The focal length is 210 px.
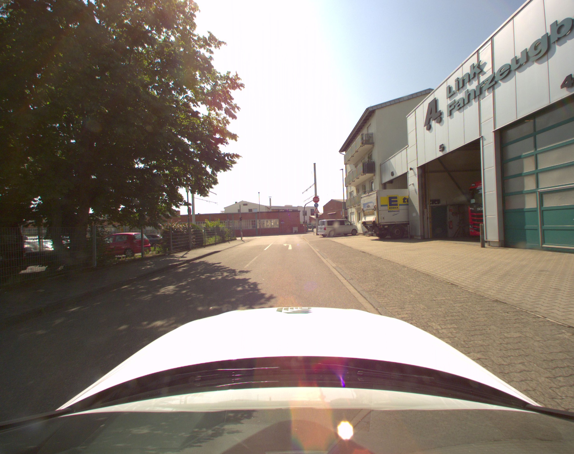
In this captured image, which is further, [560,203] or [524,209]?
[524,209]

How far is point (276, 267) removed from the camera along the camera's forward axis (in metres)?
8.03

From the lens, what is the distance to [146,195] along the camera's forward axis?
28.7ft

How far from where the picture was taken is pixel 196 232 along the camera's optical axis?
16996 mm

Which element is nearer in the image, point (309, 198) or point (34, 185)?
point (34, 185)

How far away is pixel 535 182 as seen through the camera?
7596 mm

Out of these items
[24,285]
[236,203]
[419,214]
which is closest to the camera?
[24,285]

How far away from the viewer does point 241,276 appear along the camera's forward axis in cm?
656

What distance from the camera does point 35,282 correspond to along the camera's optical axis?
232 inches

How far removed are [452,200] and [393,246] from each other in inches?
289

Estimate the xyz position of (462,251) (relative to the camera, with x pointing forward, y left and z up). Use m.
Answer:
(8.31, -6.62, -0.99)

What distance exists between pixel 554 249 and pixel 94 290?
14.0 metres

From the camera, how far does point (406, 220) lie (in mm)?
15495

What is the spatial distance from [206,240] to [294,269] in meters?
15.2

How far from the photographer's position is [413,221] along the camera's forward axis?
49.2 feet

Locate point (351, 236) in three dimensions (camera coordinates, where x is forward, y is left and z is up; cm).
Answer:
(2265, -639, -109)

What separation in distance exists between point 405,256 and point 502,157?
5.73 m

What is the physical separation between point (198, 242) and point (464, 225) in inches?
773

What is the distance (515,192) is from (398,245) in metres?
5.19

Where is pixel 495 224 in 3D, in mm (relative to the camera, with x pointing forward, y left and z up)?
(8918, -8501, 46)

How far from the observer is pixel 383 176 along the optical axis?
63.6ft

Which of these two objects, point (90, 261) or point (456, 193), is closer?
point (90, 261)

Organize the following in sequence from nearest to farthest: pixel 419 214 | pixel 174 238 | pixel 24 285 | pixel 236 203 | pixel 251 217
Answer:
pixel 24 285
pixel 419 214
pixel 174 238
pixel 251 217
pixel 236 203
